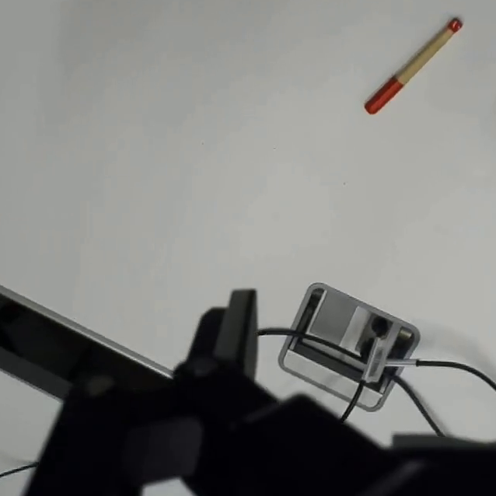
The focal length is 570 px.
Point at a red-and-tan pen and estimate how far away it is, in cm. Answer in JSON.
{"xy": [395, 83], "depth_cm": 64.7}
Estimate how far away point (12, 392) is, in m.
1.011
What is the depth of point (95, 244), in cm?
85.9
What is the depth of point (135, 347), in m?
0.919
